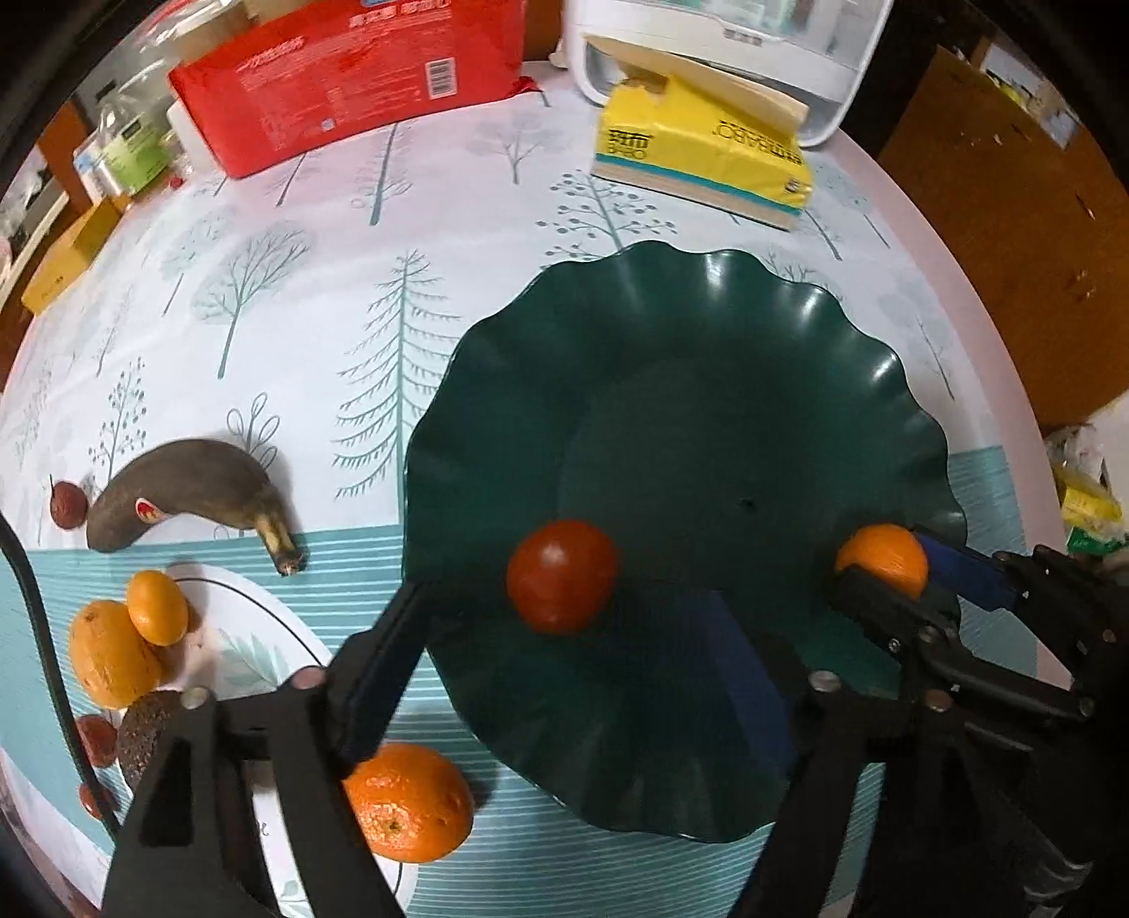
Input: If you index the photo as a matrix with rows counted from the top, does the orange at pixel column 413, row 804 sit in an earlier row than the red tomato at pixel column 562, row 572?
A: yes
B: no
Output: B
Input: Which of the red tomato at pixel column 562, row 572 or the orange at pixel column 413, row 804 sits with a smaller gap to the image's upper border?
A: the red tomato
B: the orange
Output: A
